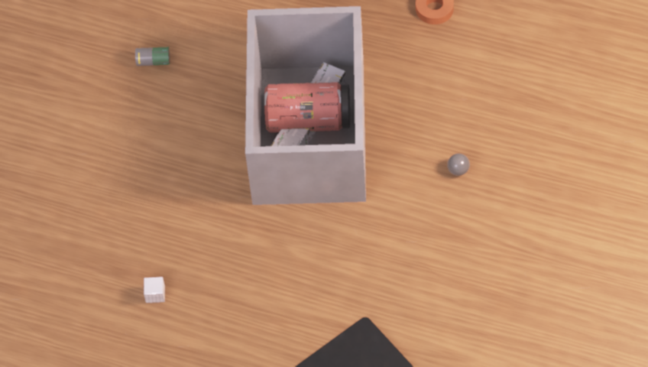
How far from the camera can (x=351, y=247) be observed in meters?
3.85

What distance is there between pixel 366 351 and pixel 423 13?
2.294 ft

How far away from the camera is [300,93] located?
391.2 cm

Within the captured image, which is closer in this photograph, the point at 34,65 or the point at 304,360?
the point at 304,360

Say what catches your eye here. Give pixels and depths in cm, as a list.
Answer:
- cube [153, 290]: 378.4 cm
- jar [307, 106]: 390.5 cm

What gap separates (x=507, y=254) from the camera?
3826 mm

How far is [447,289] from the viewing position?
12.454ft

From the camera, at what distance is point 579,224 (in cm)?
385.1

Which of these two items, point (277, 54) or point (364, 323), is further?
point (277, 54)

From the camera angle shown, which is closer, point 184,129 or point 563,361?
point 563,361

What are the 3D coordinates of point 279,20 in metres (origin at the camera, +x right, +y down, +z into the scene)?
(-0.079, -0.289, 3.918)

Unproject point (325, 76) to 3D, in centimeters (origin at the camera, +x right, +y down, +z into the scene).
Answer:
(0.2, -19.2, 398.4)

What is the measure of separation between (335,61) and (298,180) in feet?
0.98

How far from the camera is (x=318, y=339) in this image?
3.76 m

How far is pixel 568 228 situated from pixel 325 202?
1.402ft

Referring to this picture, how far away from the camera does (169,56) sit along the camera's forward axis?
4.05m

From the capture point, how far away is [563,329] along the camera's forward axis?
147.46 inches

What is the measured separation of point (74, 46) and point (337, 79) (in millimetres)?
504
